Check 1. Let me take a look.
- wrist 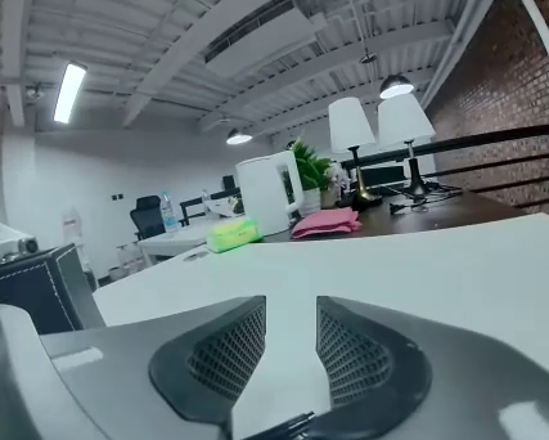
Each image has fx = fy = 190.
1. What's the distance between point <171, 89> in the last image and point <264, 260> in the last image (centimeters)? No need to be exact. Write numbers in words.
three hundred sixty-eight centimetres
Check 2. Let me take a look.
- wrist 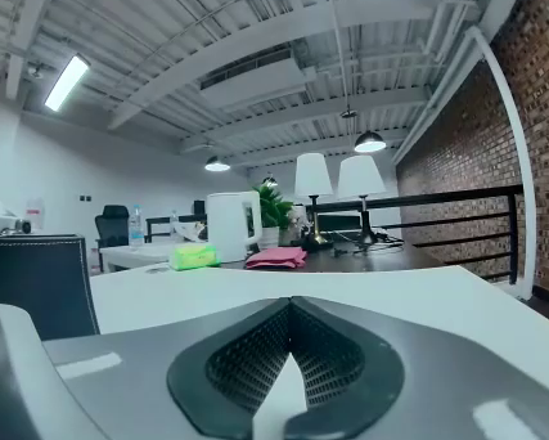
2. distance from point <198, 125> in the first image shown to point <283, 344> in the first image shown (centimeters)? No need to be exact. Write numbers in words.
four hundred eighty-seven centimetres
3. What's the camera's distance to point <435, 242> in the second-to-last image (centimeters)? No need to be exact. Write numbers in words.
twenty-four centimetres
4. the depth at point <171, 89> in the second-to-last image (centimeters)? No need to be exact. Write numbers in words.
two hundred sixty-nine centimetres
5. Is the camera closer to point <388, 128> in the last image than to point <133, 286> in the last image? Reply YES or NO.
NO
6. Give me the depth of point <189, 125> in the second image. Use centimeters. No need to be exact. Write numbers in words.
three hundred sixty-four centimetres
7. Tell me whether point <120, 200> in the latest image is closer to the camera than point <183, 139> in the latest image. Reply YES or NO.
YES
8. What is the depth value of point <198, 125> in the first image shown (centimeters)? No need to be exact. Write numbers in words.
four hundred seven centimetres
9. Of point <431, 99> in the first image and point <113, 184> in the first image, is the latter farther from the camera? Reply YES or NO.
NO
